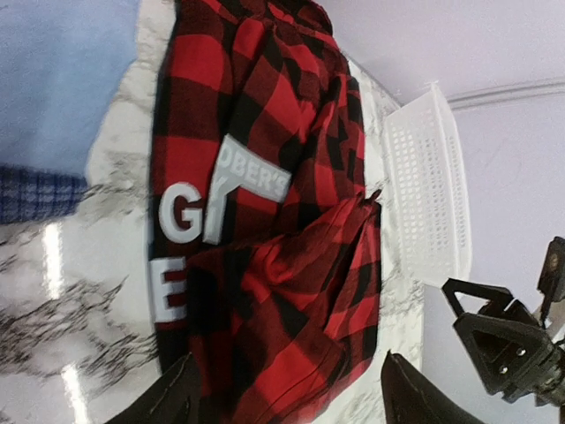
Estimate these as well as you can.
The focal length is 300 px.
[request] Is the tool tip left of the light blue shirt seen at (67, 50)?
[reply] Nope.
[request] wrist camera vertical offset from the tool axis to the plaid cloth seen at (32, 194)
[reply] Up: 6.1 centimetres.
[request] In this picture, the plaid cloth seen at (32, 194) is left of the gripper or right?
[reply] Left.
